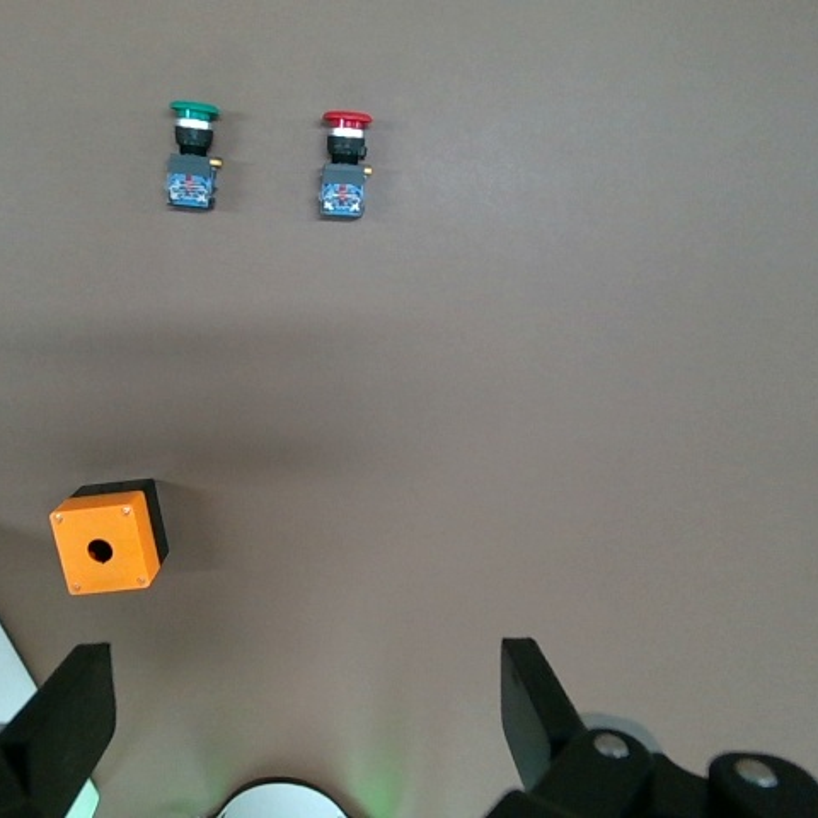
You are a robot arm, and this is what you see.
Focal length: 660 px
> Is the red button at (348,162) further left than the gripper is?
no
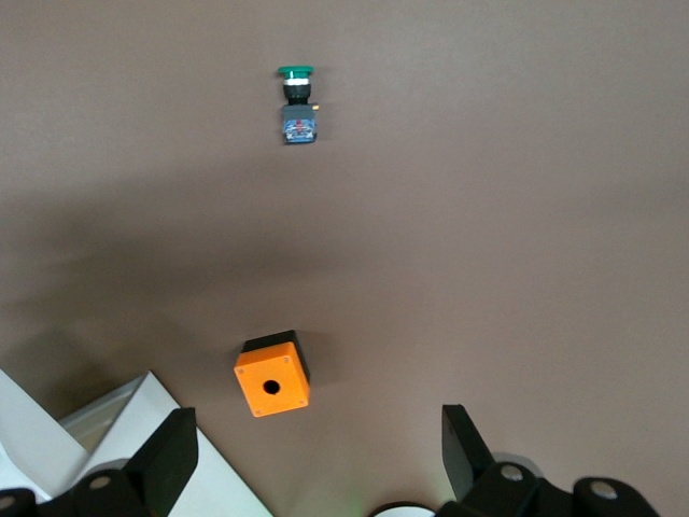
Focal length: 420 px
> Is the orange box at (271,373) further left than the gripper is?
yes
